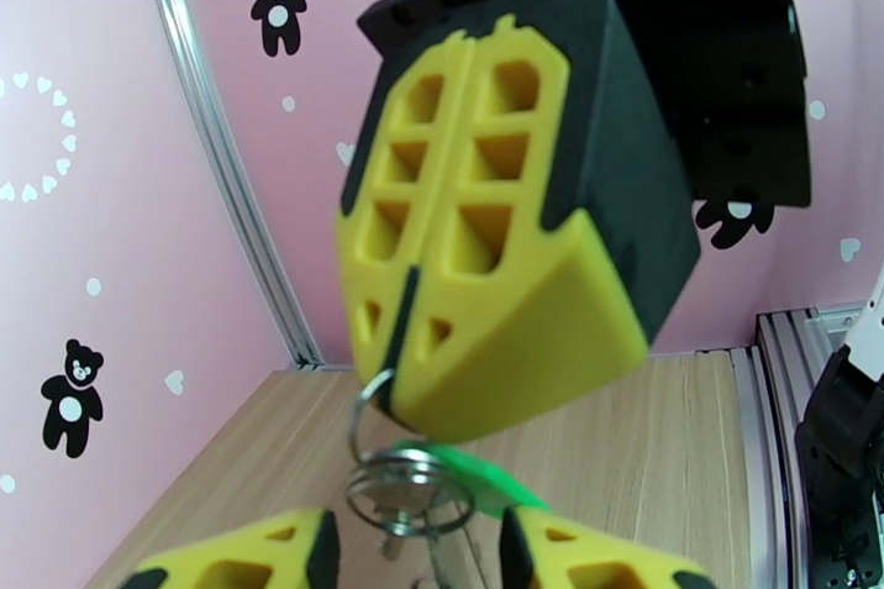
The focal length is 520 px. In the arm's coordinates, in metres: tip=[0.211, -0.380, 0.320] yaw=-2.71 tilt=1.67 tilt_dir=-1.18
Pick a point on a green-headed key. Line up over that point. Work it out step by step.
Green-headed key: pixel (484, 485)
Going straight down, the gripper lands at: (431, 527)
Offset right in the image ~ 0.013 m
Offset up in the image ~ -0.004 m
Image right, in the arm's axes = (cos(yaw), sin(yaw)) = (cos(-2.71), sin(-2.71)) = (-0.908, -0.418)
Image up, in the arm's axes = (-sin(yaw), cos(yaw)) = (0.418, -0.908)
Move = offset right * image right + offset up * image up = 0.013 * (-0.908, -0.418) + (-0.004) * (0.418, -0.908) = (-0.013, -0.002) m
Target = tip + move = (0.211, -0.380) + (-0.013, -0.002) = (0.198, -0.382) m
Length of the move = sqrt((-0.013)**2 + (-0.002)**2) = 0.013 m
Already lined up (within 0.02 m)? 0.013 < 0.02, so yes
